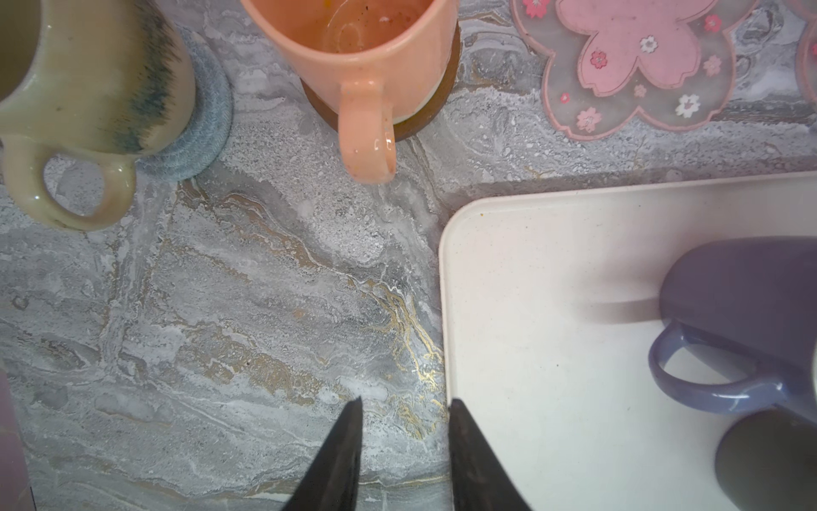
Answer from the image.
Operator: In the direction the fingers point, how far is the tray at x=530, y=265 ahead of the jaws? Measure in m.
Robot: roughly 0.116 m
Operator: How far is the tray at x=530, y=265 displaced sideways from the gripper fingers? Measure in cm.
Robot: right by 9.1 cm
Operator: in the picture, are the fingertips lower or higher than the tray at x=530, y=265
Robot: lower
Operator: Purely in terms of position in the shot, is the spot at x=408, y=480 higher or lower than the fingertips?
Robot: lower
